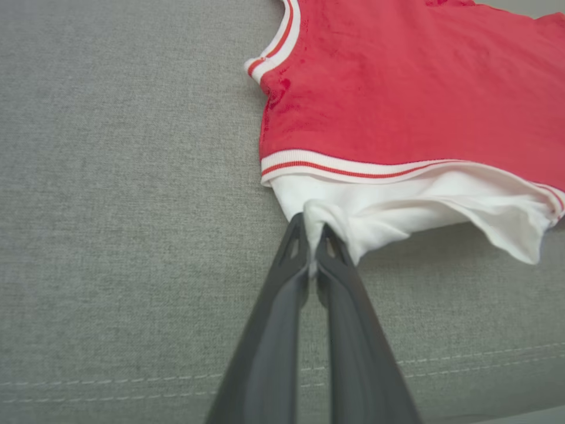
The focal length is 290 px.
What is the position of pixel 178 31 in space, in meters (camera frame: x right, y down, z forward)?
(-0.087, -0.150, 0.236)

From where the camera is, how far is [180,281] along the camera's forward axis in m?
0.144

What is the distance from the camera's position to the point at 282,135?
0.583 ft

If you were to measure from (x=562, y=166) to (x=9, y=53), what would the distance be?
1.390 feet

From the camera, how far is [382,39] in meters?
0.240

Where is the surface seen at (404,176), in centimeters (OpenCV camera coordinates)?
(7.3, -2.2, 16.7)

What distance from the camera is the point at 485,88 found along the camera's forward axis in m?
0.231

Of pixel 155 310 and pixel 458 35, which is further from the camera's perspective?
pixel 458 35

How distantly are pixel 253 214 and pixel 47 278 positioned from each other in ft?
0.332

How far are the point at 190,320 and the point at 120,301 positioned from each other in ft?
0.111

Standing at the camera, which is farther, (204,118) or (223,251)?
(204,118)

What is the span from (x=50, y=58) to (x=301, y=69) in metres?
0.184

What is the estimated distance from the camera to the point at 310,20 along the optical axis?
0.238 metres

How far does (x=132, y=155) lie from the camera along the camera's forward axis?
17.1cm

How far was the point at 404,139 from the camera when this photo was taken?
19.1 centimetres

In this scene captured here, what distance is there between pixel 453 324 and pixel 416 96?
163 mm

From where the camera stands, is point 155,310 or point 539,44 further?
point 539,44

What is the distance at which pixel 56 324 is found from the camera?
0.129 meters

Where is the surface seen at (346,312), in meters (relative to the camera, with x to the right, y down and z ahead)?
(0.015, 0.024, 0.068)

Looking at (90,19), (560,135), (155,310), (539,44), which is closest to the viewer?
(155,310)

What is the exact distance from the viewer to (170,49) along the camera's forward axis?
0.730ft

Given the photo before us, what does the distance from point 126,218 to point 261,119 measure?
0.102 meters

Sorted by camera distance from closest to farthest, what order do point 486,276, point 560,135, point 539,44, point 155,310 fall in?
point 155,310 → point 486,276 → point 560,135 → point 539,44
